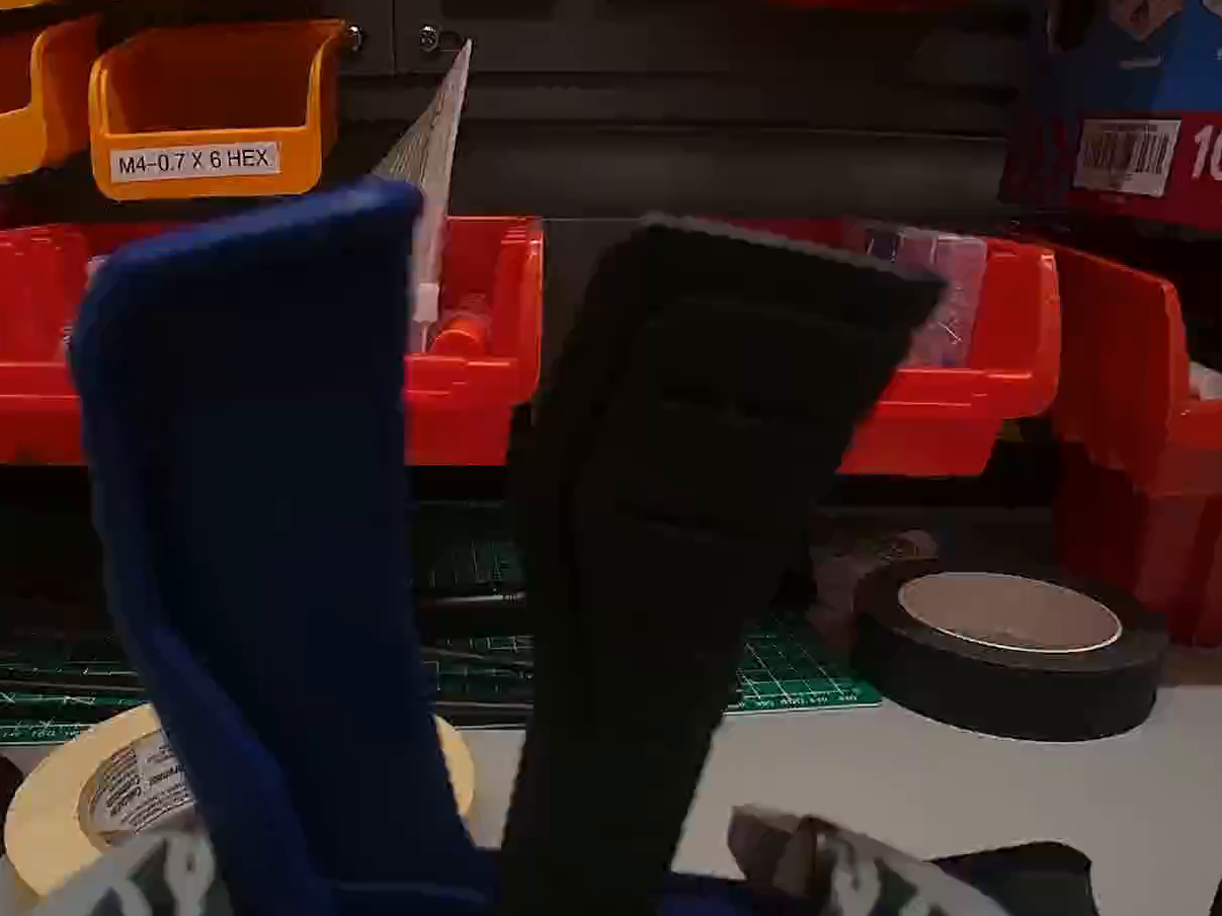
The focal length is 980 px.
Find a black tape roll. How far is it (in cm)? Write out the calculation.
Position in the image: (1033, 654)
Opposite edges: (854, 640), (1162, 663)
Size in pixels = √((1162 - 854)² + (663 - 640)²) = 309 px
True size ≈ 10.1 cm
Depth = focal length · true size / size in pixels = 980 · 10.1 / 309 = 32.0 cm
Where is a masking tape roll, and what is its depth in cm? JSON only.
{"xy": [105, 786], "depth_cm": 24.7}
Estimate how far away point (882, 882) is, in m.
0.097
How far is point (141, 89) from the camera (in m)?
0.392
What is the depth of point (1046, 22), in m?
0.374
